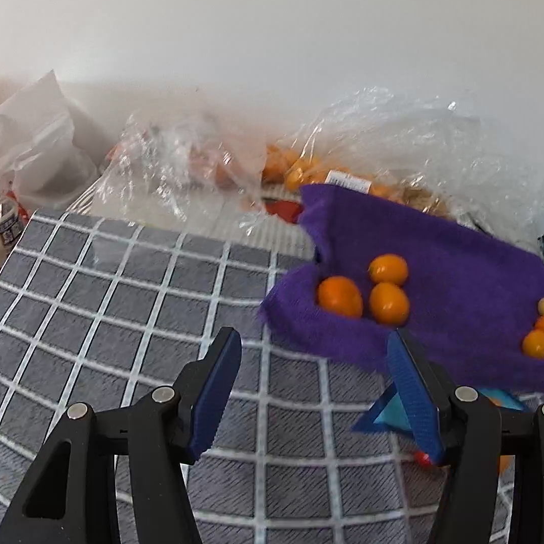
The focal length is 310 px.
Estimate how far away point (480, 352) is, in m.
0.20
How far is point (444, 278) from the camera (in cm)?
31.9
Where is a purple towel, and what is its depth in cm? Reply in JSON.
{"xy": [475, 290], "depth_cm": 31.9}
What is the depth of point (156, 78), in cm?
38.5
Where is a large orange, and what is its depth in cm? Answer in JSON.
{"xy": [338, 294], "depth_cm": 21.8}
